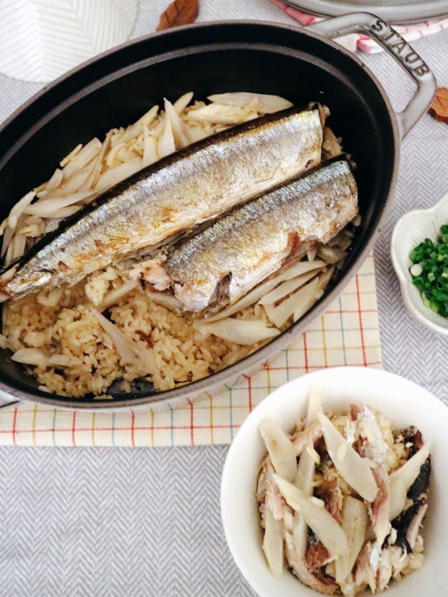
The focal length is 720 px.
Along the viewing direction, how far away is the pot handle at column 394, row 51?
423 mm
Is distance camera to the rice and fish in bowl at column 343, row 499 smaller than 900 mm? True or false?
true
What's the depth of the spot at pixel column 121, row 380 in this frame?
438 mm
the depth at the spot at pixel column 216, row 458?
442 mm
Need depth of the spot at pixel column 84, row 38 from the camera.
499 mm
